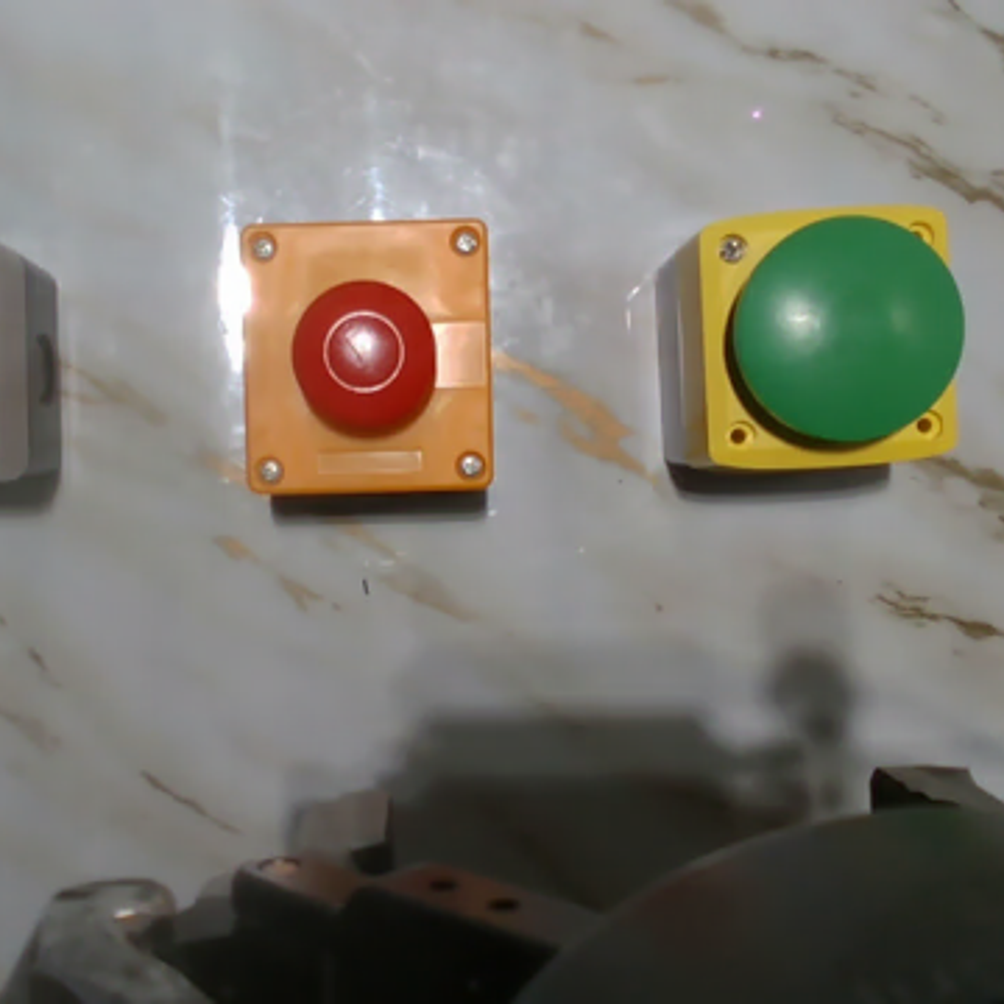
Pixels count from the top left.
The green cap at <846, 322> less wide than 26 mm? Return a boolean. false
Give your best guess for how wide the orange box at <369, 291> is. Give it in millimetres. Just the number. 70
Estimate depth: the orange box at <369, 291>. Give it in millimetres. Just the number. 342
